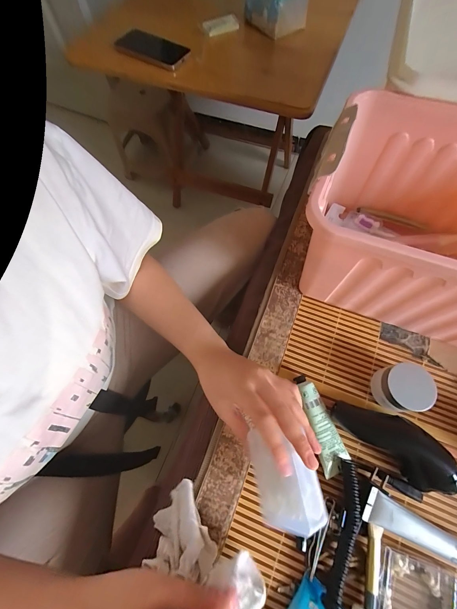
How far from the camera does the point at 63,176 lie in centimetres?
22.7

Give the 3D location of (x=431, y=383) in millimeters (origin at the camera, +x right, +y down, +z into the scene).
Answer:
(226, 88, 294)

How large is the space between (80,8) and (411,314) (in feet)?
4.015

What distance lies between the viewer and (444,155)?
0.320 metres

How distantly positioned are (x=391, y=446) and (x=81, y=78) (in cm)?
133.9

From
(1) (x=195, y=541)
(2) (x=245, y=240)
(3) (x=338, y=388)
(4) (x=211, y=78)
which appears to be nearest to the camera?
(1) (x=195, y=541)

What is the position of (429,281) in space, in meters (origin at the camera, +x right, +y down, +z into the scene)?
(0.194, -0.022, 0.255)

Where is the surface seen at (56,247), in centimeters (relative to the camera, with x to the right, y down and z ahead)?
(-14.8, -4.9, 23.0)

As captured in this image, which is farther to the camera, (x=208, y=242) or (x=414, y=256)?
(x=208, y=242)

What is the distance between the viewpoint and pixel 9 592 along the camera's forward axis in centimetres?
24.3

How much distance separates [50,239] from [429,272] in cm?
33.0

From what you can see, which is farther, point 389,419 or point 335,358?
point 335,358

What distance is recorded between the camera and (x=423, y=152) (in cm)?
32.6

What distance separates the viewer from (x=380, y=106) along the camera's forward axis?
0.302m

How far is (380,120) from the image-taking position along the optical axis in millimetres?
320

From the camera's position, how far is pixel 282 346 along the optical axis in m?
0.360

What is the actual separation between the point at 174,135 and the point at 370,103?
789 mm

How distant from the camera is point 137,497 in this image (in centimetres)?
68.4

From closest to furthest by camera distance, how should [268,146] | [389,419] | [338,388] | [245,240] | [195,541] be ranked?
[195,541] < [389,419] < [338,388] < [245,240] < [268,146]

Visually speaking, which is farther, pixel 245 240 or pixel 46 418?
pixel 245 240

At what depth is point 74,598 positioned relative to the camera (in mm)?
233

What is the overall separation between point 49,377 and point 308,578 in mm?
329

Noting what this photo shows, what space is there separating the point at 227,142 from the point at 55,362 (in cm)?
119.4
